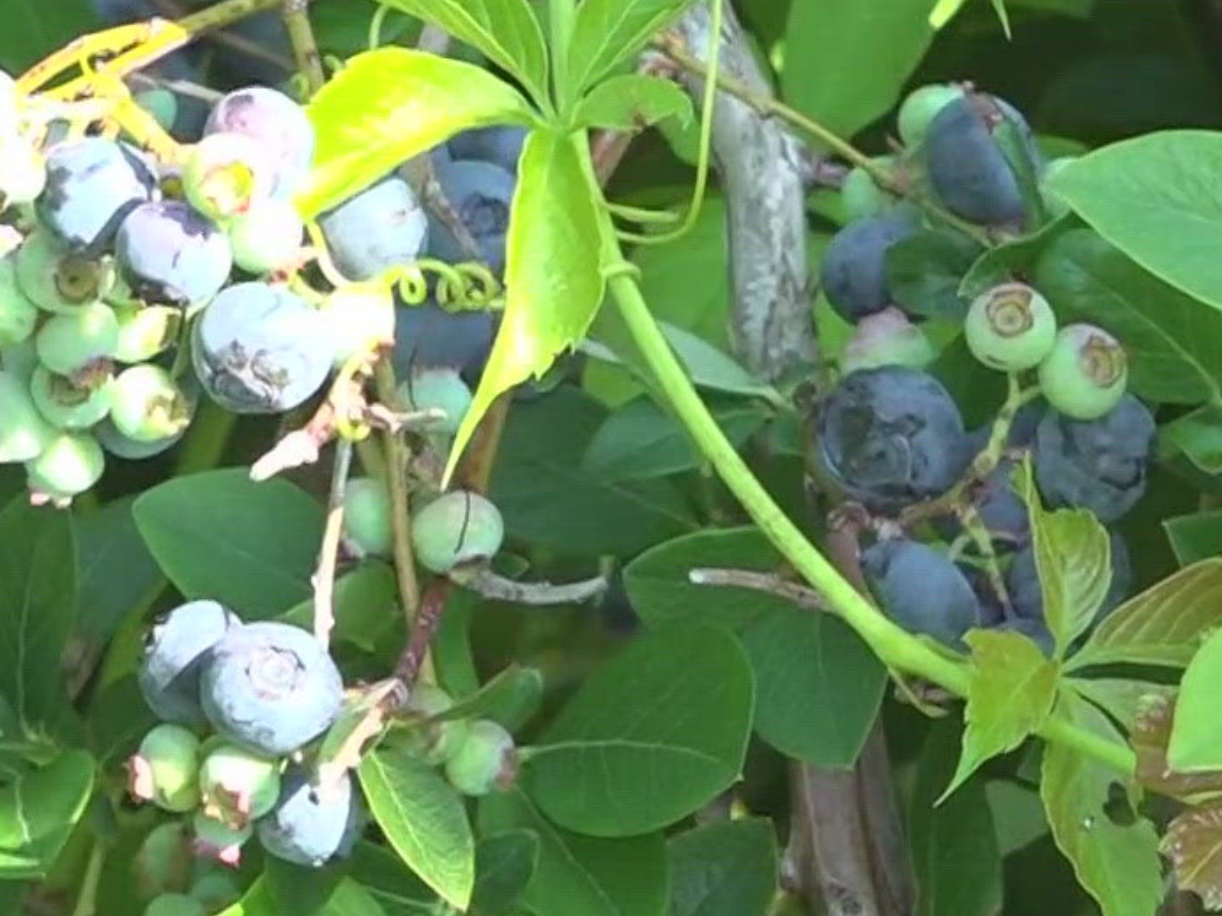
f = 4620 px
<question>Longest side of the cluster of blueberries near [915, 405] — how long? Give it in mm. Leave out the unit.</question>
<answer>54</answer>
<question>What's the camera depth reading for the cluster of blueberries near [915, 405]? Give it in mm. Leave out the unit.</question>
<answer>457</answer>
